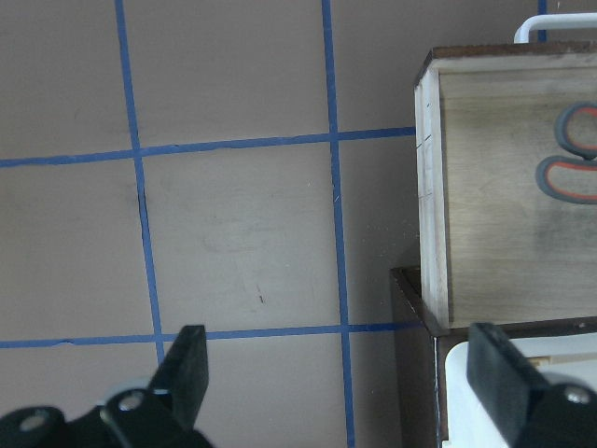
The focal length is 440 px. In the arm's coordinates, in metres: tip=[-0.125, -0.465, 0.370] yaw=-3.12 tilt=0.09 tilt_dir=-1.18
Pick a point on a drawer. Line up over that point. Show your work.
Drawer: at (429, 187)
Where the gripper would land: (332, 216)
Gap right in the image: about 0.082 m
Gap up in the image: about 0.041 m
Image right, in the arm's axes = (cos(yaw), sin(yaw)) = (cos(-3.12), sin(-3.12)) = (-1.000, -0.022)
Image up, in the arm's axes = (-sin(yaw), cos(yaw)) = (0.022, -1.000)
Move = gap right * image right + gap up * image up = 0.082 * (-1.000, -0.022) + 0.041 * (0.022, -1.000) = (-0.081, -0.043) m
New position = tip + move = (-0.125, -0.465) + (-0.081, -0.043) = (-0.206, -0.508) m
Distance to move = sqrt((-0.081)^2 + (-0.043)^2) = 0.092 m
Already lined up (within 0.02 m)? 0.092 >= 0.02, so no
